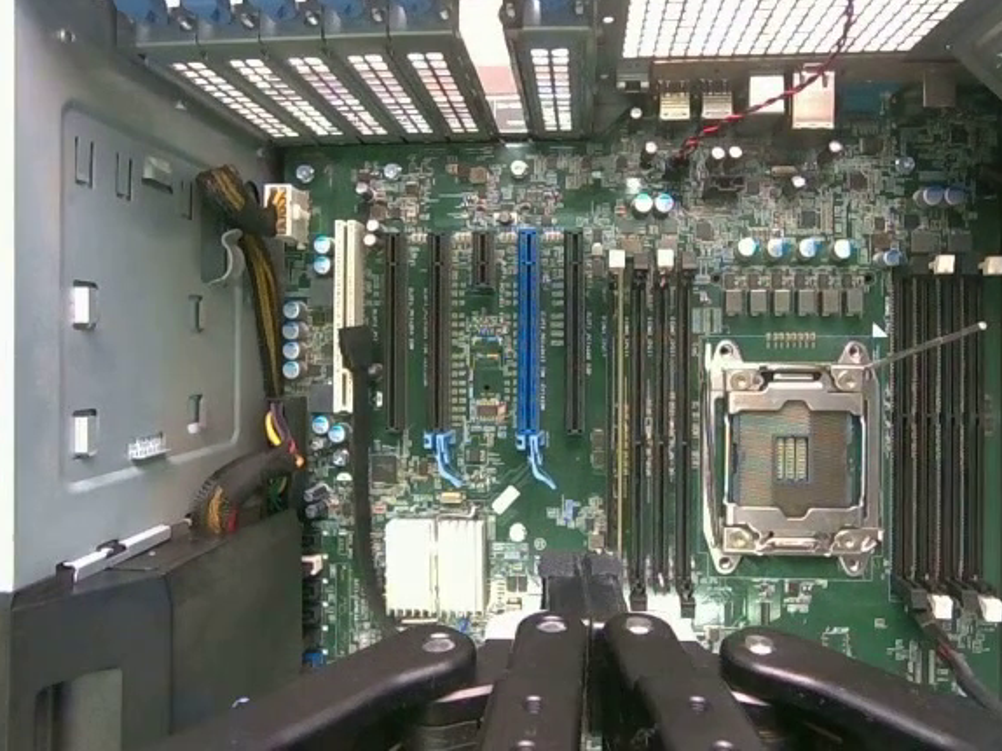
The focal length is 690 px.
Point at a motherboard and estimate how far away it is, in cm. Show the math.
Location: (638, 332)
Endpoints: (288, 387), (999, 387)
Apparent size = 999 - 288 = 711 px
Physical size: about 31.9 cm
Distance = focal length * physical size / apparent size = 690 * 31.9 / 711 = 31.0 cm
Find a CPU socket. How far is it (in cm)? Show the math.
Location: (789, 463)
Endpoints: (790, 364), (790, 554)
Apparent size = 554 - 364 = 190 px
Physical size: about 8.3 cm
Distance = focal length * physical size / apparent size = 690 * 8.3 / 190 = 30.1 cm
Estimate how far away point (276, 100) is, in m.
0.263
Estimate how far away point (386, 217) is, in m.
0.318
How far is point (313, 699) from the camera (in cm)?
8.5
